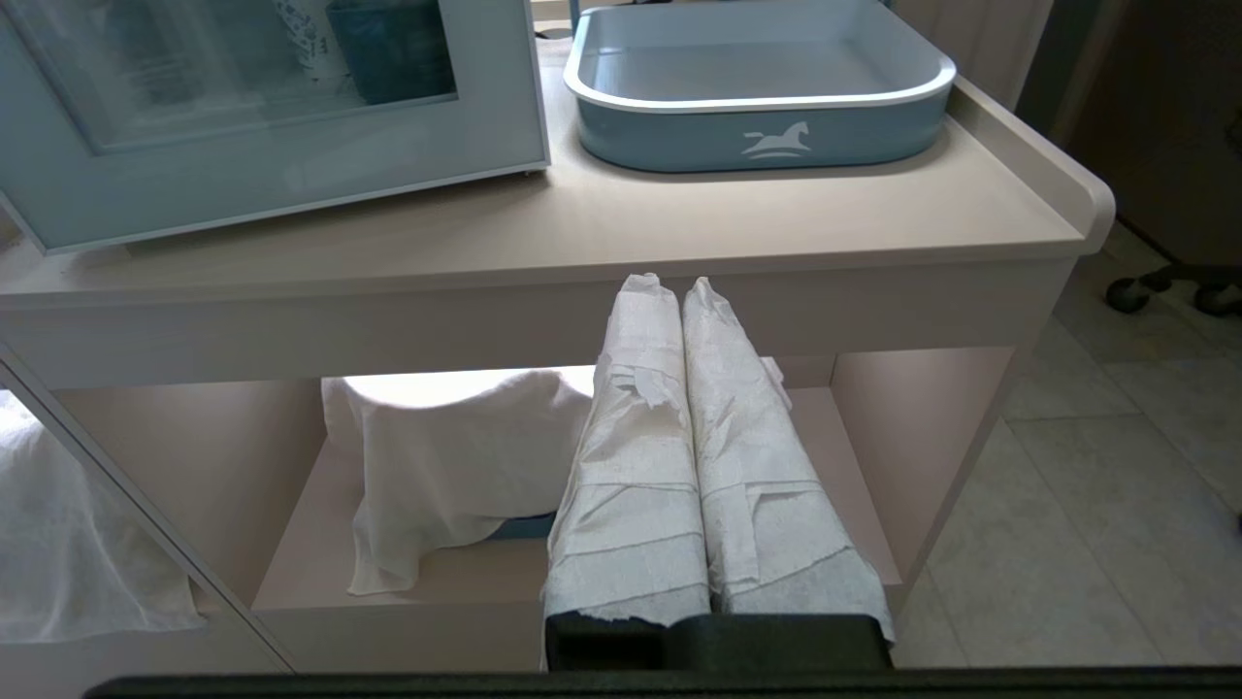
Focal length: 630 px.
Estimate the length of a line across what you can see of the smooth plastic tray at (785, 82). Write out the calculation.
Actual size ≈ 31.8 cm
Edges: (572, 91), (954, 76)
Apparent size = √((954 - 572)² + (91 - 76)²) = 382 px
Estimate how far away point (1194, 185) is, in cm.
175.2
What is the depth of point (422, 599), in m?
0.790
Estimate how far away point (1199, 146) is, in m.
1.717
